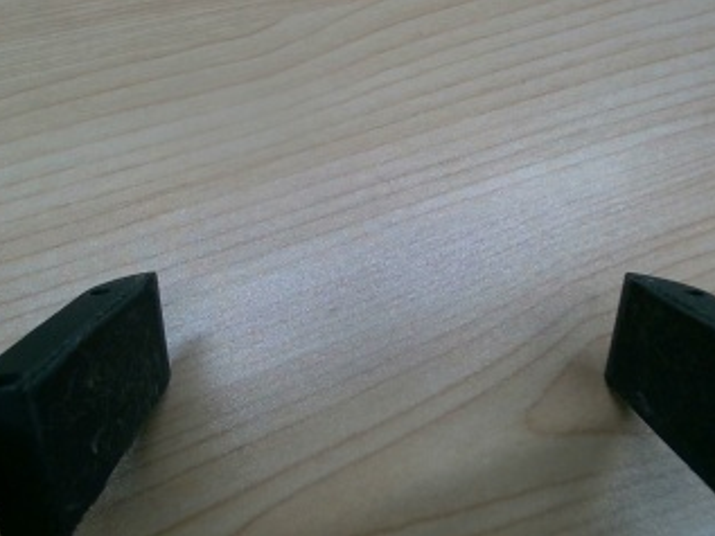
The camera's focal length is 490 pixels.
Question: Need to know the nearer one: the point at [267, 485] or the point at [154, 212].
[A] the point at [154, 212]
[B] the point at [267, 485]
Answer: B

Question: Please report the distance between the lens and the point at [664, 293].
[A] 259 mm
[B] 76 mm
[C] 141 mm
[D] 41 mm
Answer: B

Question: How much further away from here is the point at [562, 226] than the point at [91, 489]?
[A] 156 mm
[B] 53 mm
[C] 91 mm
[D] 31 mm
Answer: B

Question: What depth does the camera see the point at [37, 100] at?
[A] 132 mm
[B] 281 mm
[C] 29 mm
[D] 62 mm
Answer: A

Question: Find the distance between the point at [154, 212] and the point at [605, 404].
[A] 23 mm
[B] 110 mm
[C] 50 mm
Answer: B

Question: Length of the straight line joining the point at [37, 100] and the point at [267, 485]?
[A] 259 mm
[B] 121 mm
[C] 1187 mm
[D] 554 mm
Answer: B

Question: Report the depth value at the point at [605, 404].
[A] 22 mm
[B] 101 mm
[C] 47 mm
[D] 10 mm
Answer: B

